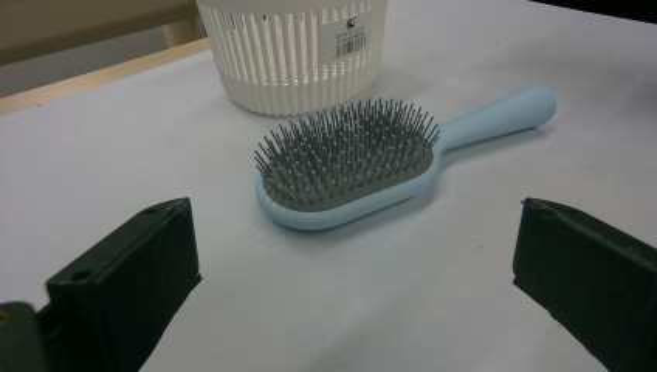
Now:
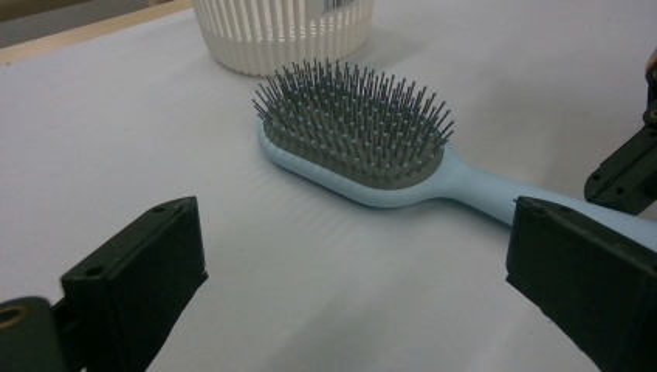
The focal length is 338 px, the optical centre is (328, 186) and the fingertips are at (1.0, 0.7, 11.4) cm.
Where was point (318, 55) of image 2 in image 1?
[330, 96]
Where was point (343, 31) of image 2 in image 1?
[353, 74]
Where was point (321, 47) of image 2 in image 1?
[333, 88]
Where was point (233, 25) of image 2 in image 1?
[249, 67]
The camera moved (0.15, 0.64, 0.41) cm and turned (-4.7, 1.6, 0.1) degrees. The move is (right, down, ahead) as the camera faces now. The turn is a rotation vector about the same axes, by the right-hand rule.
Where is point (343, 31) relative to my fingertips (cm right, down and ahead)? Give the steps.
In image 1: (353, 74)
Lens distortion: small
With the camera's turn undone = (353, 74) rotated by (4.7, -1.6, -0.1) degrees = (344, 42)
Parallax in y = 42 - 31 = 11 px
Pixels from centre = 42 - 186 = -144 px
Depth = (focal length × move down - pixels from centre × move ahead) / parallax = (338 × 0.64 - (-144) × 0.41) / 11 = (216.32 - (-59.04)) / 11 = 275.36 / 11 = 25.0 cm
Right of the camera = (x - centre x) × depth / focal length = (343 - 328) × 25.0 / 338 = 1.1 cm
Down from the camera = (y - centre y) × depth / focal length = (31 - 186) × 25.0 / 338 = -11.5 cm
Offset = (right, down, depth) - fingertips = (1.1, -11.5, 25.0) - (1.0, 0.7, 11.4) = (0.1, -12.2, 13.6) cm
If I closed now, would that point be between the fingertips? no
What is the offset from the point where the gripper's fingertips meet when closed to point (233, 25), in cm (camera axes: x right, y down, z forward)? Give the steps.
In image 1: (249, 67)
Lens distortion: small
With the camera's turn undone = (249, 67) rotated by (4.7, -1.6, -0.1) degrees = (236, 34)
Parallax in y = 34 - 25 = 9 px, too small to triangulate
Depth by eye ≈ 23.9 cm
Right of the camera = (x - centre x) × depth / focal length = (233 - 328) × 23.9 / 338 = -6.7 cm
Down from the camera = (y - centre y) × depth / focal length = (25 - 186) × 23.9 / 338 = -11.4 cm
Offset = (right, down, depth) - fingertips = (-6.7, -11.4, 23.9) - (1.0, 0.7, 11.4) = (-7.7, -12.1, 12.5) cm
If I closed now, would that point be between the fingertips? no
